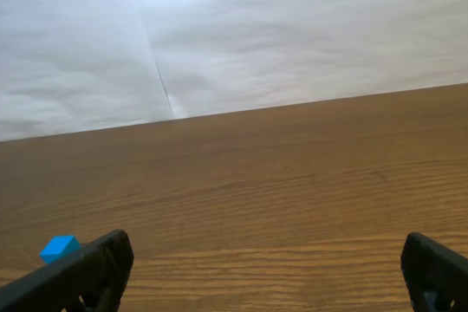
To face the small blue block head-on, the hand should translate 23.2 centimeters left and 16.4 centimeters down.
